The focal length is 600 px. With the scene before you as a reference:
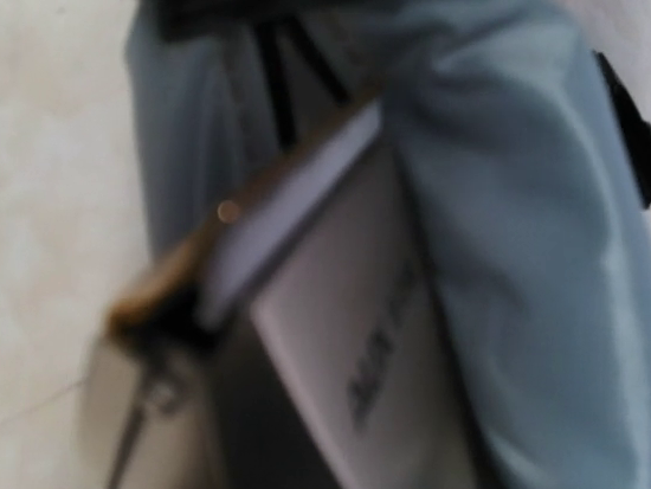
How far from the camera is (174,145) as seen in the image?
106 mm

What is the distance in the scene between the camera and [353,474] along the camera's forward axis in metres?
0.052

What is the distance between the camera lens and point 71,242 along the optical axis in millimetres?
100

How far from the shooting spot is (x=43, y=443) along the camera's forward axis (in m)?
0.097

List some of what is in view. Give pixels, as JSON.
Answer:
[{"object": "pouch", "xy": [532, 255]}, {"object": "clipper", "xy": [354, 372]}]

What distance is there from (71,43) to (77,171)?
0.89 inches

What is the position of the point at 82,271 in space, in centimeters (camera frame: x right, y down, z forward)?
(-4.2, 0.5, 10.1)

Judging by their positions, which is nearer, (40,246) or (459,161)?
(459,161)

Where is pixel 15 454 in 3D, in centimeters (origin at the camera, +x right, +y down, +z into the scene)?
(-5.4, 3.7, 9.5)

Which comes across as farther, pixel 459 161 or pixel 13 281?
pixel 13 281

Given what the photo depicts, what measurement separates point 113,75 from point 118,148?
1.3 cm

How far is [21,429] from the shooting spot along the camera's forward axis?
9.5 cm

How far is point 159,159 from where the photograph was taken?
0.349 feet

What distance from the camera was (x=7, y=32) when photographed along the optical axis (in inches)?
3.61

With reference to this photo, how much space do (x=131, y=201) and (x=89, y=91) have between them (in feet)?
0.069

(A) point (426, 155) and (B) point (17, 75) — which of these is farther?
(B) point (17, 75)

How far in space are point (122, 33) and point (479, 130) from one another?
7.3 centimetres

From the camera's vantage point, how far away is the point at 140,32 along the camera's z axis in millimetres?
104
